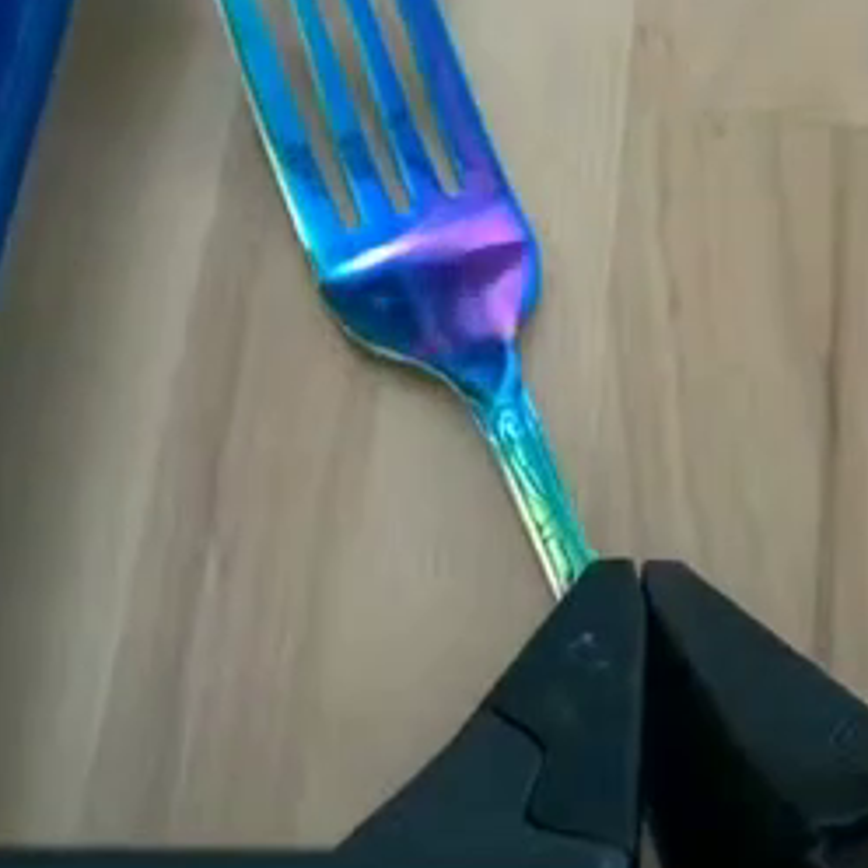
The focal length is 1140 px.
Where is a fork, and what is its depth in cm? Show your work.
Location: (390, 183)
Endpoints: (292, 221), (490, 142)
Size in the image = sqrt((490 - 292)^2 + (221 - 142)^2) = 213 px
True size: about 2.3 cm
Distance from the camera = focal length * true size / size in the image = 1140 * 2.3 / 213 = 12.3 cm
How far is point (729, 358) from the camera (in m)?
0.124
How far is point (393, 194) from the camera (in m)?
0.125
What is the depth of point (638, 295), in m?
0.126
